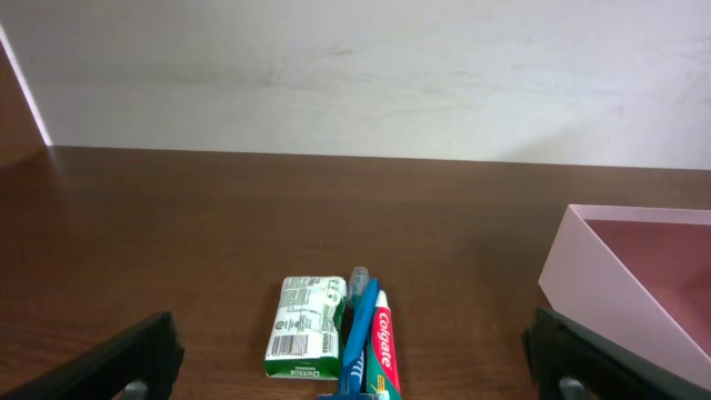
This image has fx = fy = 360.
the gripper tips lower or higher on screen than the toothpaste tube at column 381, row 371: higher
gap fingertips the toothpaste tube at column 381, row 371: 177 millimetres
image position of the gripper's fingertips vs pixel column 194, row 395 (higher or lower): higher
